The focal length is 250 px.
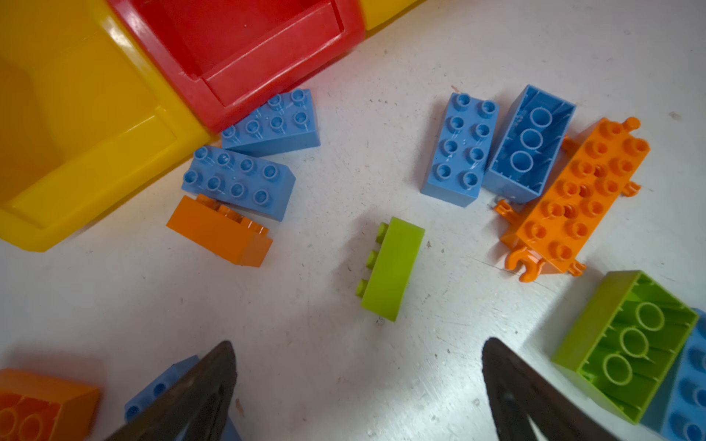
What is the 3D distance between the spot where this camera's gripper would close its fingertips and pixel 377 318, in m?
0.060

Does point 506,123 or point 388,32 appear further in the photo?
point 388,32

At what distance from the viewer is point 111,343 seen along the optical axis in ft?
0.517

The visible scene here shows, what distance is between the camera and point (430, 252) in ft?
0.527

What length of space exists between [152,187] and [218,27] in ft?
0.446

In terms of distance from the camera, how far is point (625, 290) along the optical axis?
13.0 centimetres

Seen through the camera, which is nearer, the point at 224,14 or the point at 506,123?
the point at 506,123

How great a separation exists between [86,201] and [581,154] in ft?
0.989

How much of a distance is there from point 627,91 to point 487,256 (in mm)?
159

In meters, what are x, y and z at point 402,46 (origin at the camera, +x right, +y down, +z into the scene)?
(0.038, -0.127, 0.197)

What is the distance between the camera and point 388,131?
0.595 feet

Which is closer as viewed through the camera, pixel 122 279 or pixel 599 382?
pixel 599 382

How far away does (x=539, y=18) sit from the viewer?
19.7 cm

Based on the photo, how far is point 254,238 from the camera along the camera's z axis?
0.141 meters

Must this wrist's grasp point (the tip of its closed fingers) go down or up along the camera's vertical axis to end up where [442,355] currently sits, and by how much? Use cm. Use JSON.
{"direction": "down", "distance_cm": 2.7}

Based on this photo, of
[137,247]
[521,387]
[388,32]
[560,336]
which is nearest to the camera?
[521,387]

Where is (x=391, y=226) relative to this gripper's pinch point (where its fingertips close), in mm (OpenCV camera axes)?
(20, -45, 40)

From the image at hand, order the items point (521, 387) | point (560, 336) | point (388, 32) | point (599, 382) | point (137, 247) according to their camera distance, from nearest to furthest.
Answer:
point (521, 387)
point (599, 382)
point (560, 336)
point (137, 247)
point (388, 32)

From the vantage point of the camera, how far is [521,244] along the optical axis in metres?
0.146

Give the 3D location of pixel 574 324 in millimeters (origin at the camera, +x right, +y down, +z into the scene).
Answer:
(129, 59, 144)

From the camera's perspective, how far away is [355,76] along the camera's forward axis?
0.633ft

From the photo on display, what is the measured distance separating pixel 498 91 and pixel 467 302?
5.73 inches

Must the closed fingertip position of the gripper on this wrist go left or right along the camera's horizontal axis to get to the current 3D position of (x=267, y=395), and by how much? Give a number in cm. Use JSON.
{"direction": "left", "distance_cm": 5.2}

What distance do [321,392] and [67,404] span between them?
0.134 m

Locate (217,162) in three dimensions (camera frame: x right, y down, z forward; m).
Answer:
(-0.087, -0.032, 0.156)

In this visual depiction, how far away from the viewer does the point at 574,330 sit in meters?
0.140

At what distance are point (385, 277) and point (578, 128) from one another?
174 millimetres
